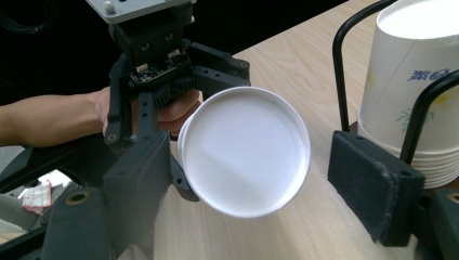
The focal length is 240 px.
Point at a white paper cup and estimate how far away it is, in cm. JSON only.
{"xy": [244, 145], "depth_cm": 9.8}
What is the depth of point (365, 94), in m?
0.169
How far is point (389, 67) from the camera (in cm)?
13.4
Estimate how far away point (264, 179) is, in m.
0.097
